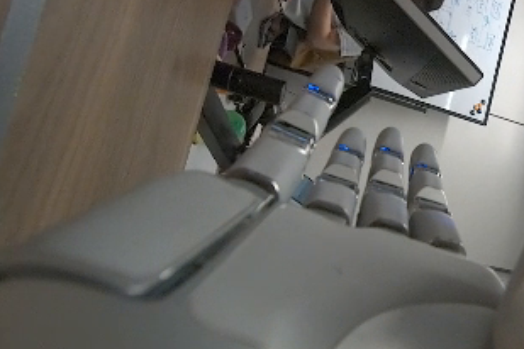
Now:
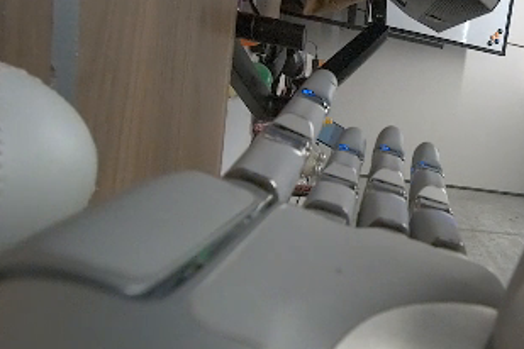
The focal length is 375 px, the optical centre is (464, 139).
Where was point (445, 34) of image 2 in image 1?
[428, 100]
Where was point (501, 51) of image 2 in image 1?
[482, 121]
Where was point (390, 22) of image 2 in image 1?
[376, 84]
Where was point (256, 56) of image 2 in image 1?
[233, 105]
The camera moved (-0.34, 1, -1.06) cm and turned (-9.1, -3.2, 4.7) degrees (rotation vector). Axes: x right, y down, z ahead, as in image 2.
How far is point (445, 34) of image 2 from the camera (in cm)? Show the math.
Match in image 1: (428, 100)
Lens distortion: small, but non-square pixels can throw off triangulation
Depth by eye: about 205.9 cm
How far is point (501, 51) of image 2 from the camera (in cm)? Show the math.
Match in image 1: (482, 121)
Lens distortion: small, but non-square pixels can throw off triangulation
Depth by eye: about 215.5 cm
